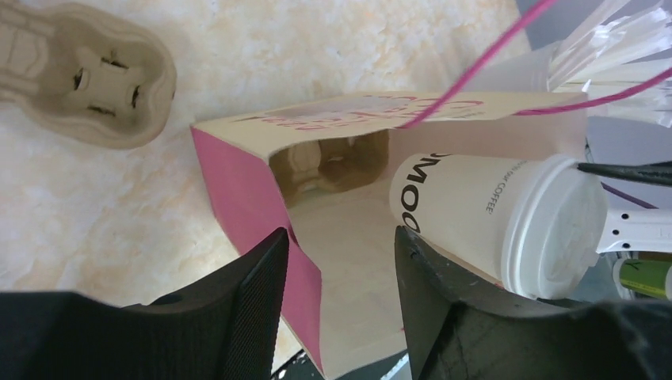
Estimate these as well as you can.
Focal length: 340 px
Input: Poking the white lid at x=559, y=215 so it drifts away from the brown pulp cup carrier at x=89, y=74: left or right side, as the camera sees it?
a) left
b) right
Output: a) left
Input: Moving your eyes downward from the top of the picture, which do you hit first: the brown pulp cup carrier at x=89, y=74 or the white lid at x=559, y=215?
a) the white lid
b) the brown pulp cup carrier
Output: b) the brown pulp cup carrier
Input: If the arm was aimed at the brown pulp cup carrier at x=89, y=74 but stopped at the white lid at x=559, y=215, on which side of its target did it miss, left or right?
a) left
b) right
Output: b) right
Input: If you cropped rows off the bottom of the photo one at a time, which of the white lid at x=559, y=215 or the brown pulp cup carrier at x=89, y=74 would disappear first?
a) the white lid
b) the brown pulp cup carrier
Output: a) the white lid
